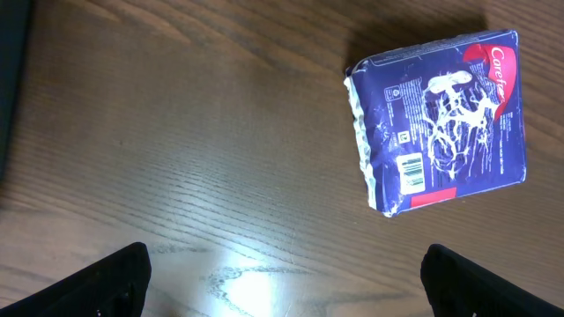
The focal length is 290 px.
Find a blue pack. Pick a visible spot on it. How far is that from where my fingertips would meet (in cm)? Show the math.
Where the fingertips would meet: at (281, 260), depth ≈ 9.5 cm
Blue pack: at (435, 89), depth ≈ 21.0 cm
Forward = object depth − fingertip depth = 21.0 − 9.5 = 11.5 cm
Right of the fingertips ≈ 11.3 cm
Down from the fingertips ≈ -8.5 cm
Distance = √(forward² + right² + down²) = √(11.5² + 11.3² + (-8.5)²) = 18.2 cm
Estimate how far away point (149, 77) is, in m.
0.249
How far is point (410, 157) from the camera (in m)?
0.218
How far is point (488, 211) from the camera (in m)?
0.296
